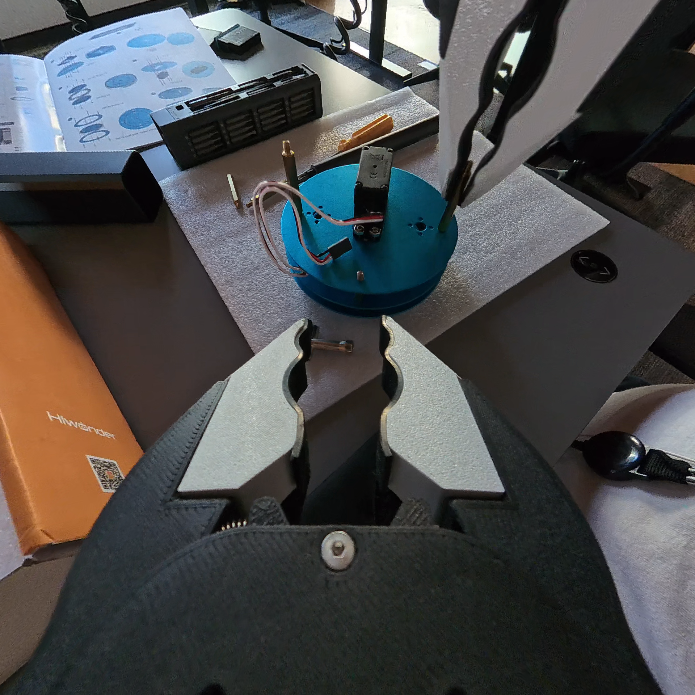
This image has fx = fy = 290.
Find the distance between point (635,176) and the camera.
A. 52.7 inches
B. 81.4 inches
A
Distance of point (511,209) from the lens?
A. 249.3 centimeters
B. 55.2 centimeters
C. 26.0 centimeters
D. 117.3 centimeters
C
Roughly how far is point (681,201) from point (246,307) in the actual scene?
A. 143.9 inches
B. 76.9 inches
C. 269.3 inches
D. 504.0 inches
B
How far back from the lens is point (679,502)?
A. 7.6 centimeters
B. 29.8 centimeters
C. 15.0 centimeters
C
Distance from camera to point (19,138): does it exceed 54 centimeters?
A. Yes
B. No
B
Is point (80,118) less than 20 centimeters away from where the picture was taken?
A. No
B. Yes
A
